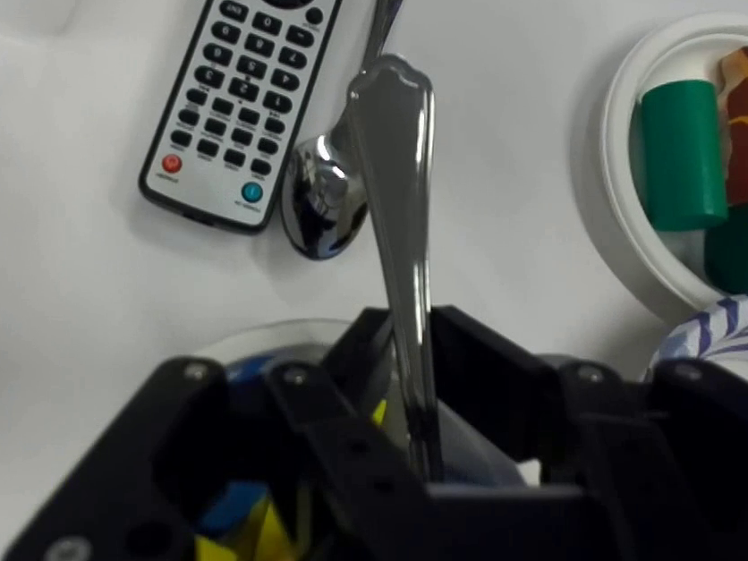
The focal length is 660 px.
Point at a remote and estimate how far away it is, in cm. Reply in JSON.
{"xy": [242, 89], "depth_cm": 24.7}
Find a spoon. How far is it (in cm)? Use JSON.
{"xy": [321, 188], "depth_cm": 24.3}
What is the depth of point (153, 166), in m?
0.238
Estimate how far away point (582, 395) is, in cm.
11.1
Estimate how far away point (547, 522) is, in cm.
8.6
